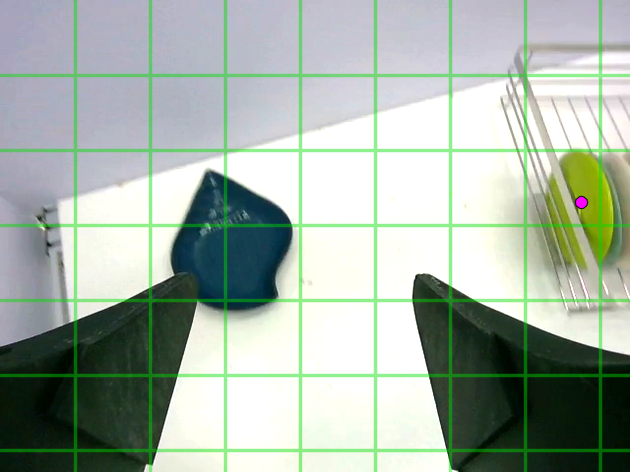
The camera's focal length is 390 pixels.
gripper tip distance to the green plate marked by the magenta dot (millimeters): 432
